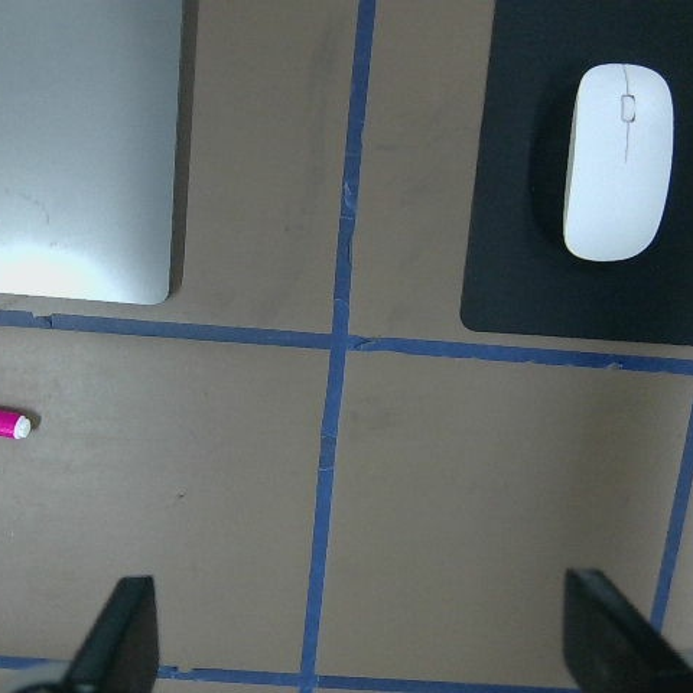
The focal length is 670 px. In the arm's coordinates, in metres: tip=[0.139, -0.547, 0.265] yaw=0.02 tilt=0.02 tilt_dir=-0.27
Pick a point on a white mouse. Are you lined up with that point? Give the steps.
White mouse: pixel (618, 160)
Going straight down, the gripper lands at: (317, 388)
Error right in the picture ≈ 0.173 m
Error up in the picture ≈ 0.133 m
Picture right, in the arm's axes = (cos(yaw), sin(yaw)) = (cos(0.02), sin(0.02)) = (1.000, 0.020)
Picture up, in the arm's axes = (-sin(yaw), cos(yaw)) = (-0.020, 1.000)
Move = error right * picture right + error up * picture up = 0.173 * (1.000, 0.020) + 0.133 * (-0.020, 1.000) = (0.170, 0.136) m
New position = tip + move = (0.139, -0.547) + (0.170, 0.136) = (0.309, -0.411) m
Length of the move = sqrt(0.170^2 + 0.136^2) = 0.218 m
Lined up (within 0.02 m)? 0.218 >= 0.02, so no
